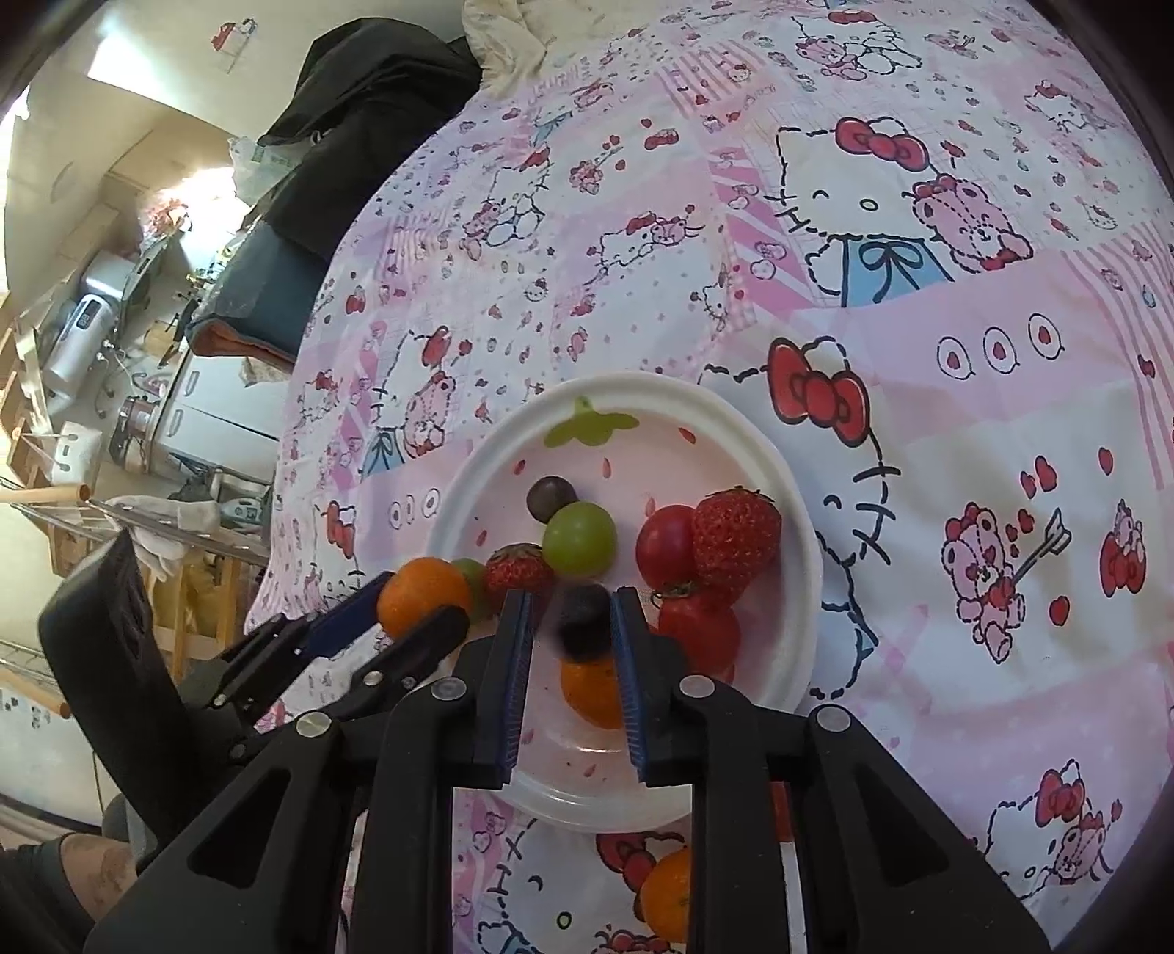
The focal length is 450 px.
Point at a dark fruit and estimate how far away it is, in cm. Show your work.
Position in the image: (548, 494)
Edge pixels: (529, 511), (569, 481)
Span in pixels = sqrt((569 - 529)^2 + (511 - 481)^2) = 50 px
True span ≈ 2.5 cm
Depth = focal length * true span / span in pixels = 450 * 2.5 / 50 = 22.5 cm
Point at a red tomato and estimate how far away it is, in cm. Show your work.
Position in the image: (666, 534)
Edge pixels: (663, 507), (666, 588)
Span in pixels = sqrt((666 - 663)^2 + (588 - 507)^2) = 81 px
True span ≈ 3.0 cm
Depth = focal length * true span / span in pixels = 450 * 3.0 / 81 = 16.7 cm
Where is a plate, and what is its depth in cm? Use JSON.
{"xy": [637, 442], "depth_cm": 20.2}
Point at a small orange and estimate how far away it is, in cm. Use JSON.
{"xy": [425, 584], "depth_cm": 18.0}
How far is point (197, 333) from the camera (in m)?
0.374
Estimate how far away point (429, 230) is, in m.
0.390
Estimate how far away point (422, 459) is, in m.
0.280
